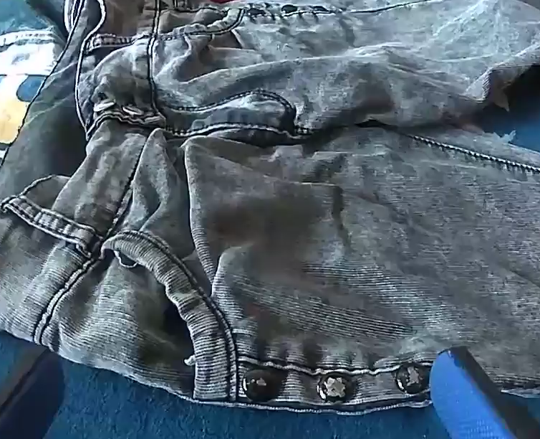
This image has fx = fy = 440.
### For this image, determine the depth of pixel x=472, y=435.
About 8.4 cm

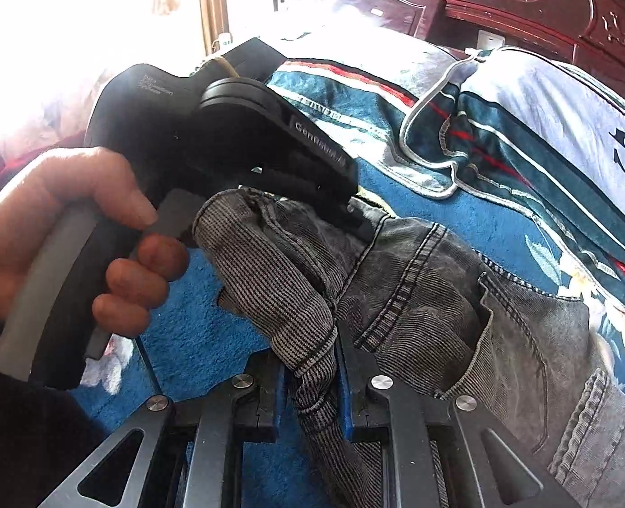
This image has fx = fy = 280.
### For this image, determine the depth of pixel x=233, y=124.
About 8.5 cm

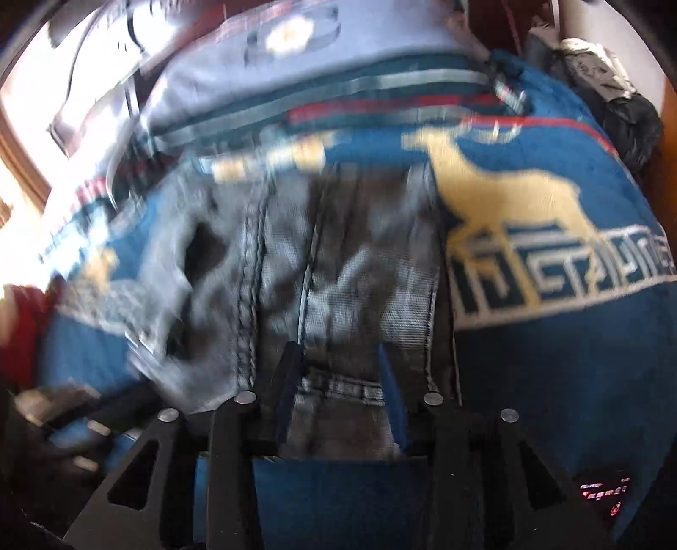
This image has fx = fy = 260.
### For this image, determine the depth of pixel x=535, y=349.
About 12.1 cm

